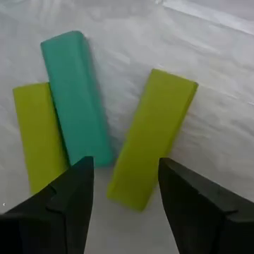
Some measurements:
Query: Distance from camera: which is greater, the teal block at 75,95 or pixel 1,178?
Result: Pixel 1,178
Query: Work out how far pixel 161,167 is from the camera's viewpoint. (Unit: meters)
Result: 0.112 meters
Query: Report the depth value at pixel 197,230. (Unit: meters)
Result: 0.078 meters
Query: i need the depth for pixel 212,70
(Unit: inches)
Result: 5.2 inches
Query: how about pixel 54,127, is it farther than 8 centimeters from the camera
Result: Yep
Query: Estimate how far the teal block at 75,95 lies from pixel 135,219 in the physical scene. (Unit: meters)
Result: 0.090 meters
